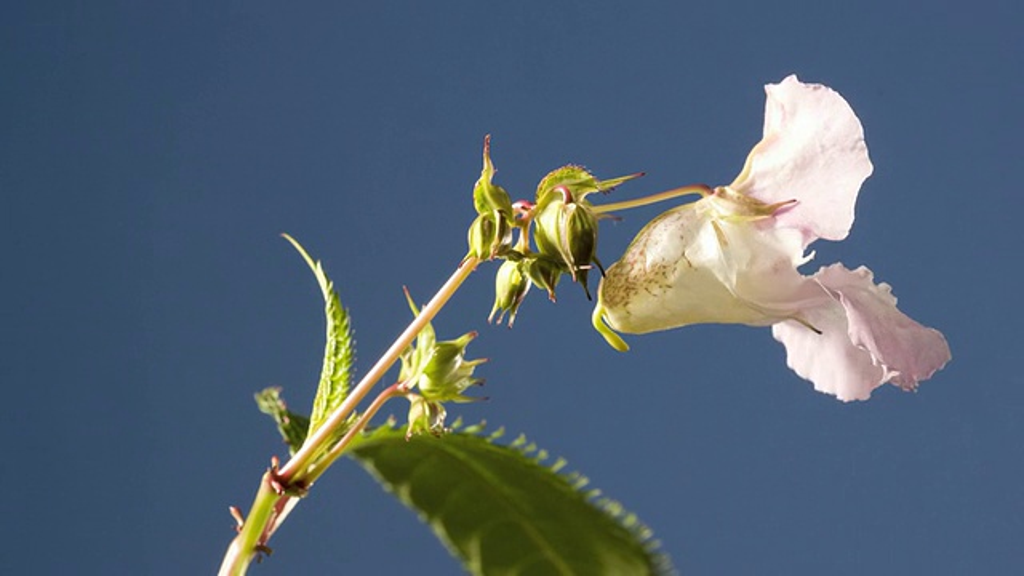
Prompt: From the camera, how far is the cluster of buds at (x=549, y=232)?
Response: 277 mm.

Prompt: Depth reading at the blooming flower at (x=767, y=258)?
Response: 290 mm.

Prompt: Would the pink petal at (x=860, y=338) make it through a 40 mm-wide passage?
Response: Yes.

Prompt: Measure the width of the blooming flower at (x=767, y=258) from the image.
Response: 31 mm.

Prompt: How much jaw opening does the cluster of buds at (x=549, y=232) require?
Response: 20 mm.

